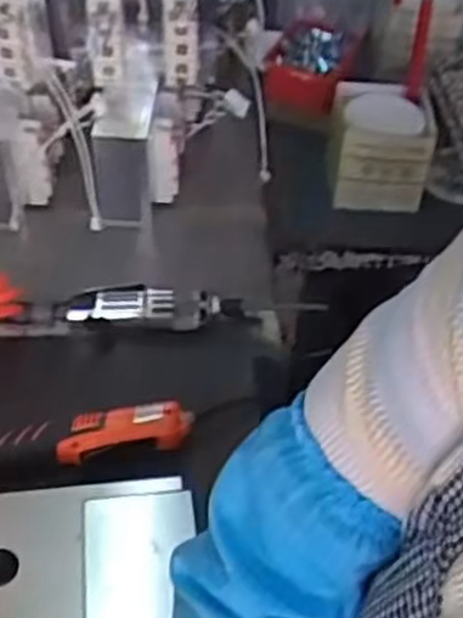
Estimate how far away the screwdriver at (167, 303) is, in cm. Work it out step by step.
Opposite edges: (10, 319), (325, 305)
Actual span across the line of sight: about 32.4 cm
Span in pixels = sqrt((325 - 10)^2 + (319 - 305)^2) = 315 px
Focal length: about 850 px
Distance = focal length * actual span / span in pixels = 850 * 32.4 / 315 = 87.4 cm
